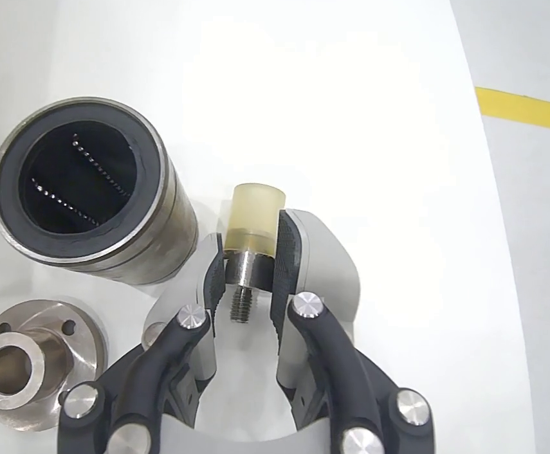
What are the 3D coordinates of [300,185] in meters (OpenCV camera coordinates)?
(0.014, -0.020, 0.167)

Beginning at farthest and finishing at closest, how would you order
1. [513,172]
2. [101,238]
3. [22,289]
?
[513,172], [22,289], [101,238]

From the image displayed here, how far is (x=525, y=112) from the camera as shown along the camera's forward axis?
959mm

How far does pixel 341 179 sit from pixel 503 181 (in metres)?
0.93

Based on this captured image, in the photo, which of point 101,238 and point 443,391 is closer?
point 101,238

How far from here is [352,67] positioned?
187mm

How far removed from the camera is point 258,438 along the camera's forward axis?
0.461ft

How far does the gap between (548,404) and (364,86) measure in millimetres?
884

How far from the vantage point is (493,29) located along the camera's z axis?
1046 millimetres

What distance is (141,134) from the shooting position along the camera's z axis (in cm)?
9.3

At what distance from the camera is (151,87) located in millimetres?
172

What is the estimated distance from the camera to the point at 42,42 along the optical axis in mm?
173

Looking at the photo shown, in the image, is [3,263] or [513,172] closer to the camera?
[3,263]

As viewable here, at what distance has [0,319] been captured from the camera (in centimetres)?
12.5

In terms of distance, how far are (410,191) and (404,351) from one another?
0.262 feet

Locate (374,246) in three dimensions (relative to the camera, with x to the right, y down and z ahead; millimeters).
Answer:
(51, 12, 163)

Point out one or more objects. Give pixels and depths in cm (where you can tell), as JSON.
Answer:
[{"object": "small flanged bushing", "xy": [28, 370], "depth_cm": 12.1}, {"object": "cream cap", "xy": [254, 219]}, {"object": "steel sleeve bearing", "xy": [89, 184]}]

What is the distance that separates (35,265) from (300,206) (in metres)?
0.14
